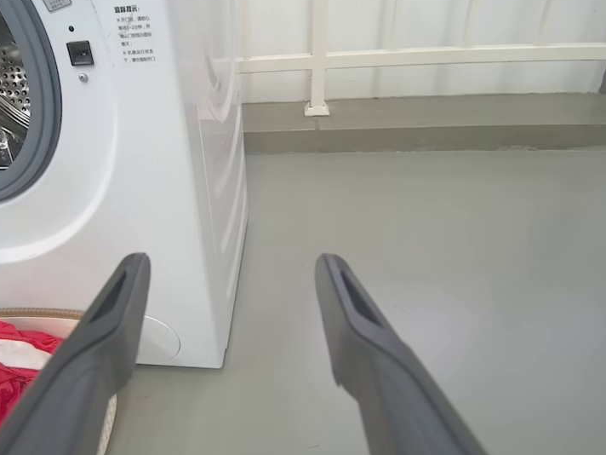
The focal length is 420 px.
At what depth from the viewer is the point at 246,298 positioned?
771mm

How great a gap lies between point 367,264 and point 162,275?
472 mm

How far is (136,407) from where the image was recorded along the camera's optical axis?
0.572 meters

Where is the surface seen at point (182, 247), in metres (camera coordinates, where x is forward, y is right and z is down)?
(0.474, -0.142, 0.023)

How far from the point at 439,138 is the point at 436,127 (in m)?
0.034

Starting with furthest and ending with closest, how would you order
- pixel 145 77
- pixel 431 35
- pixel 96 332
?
pixel 431 35 > pixel 145 77 > pixel 96 332

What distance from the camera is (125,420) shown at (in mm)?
551

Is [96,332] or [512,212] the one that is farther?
[512,212]

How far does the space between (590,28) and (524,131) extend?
1.083ft

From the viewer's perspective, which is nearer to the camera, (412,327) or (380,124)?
(412,327)

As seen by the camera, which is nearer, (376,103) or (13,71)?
(13,71)

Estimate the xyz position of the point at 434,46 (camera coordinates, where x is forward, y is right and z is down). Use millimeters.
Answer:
(1308, 372, -527)

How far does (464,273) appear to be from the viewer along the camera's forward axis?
33.41 inches

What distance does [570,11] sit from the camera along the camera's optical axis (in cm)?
125.3

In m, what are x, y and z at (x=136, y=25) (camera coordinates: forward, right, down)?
(0.340, -0.143, -0.176)

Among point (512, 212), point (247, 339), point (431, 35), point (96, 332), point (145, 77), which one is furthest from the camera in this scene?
point (431, 35)

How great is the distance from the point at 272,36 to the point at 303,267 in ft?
2.611

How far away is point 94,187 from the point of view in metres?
0.440

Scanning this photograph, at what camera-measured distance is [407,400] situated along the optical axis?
73mm

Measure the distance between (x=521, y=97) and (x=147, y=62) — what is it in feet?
4.511

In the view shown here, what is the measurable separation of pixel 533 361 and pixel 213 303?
0.483 meters

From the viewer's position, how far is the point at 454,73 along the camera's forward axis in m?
1.425

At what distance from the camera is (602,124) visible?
49.89 inches
